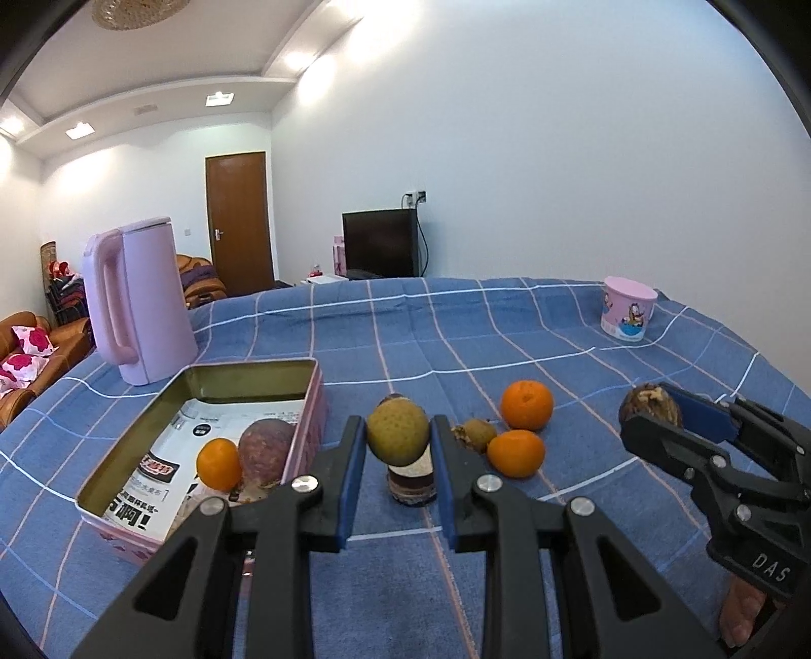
Q: Which is closer to the camera if you compare the blue checked cloth seen at (446, 344) and the yellow-green fruit seen at (398, 422)?
A: the yellow-green fruit
Q: Which is closer to the camera if you compare the pink tin seen at (629, 300) and the pink kettle seen at (139, 317)?
A: the pink kettle
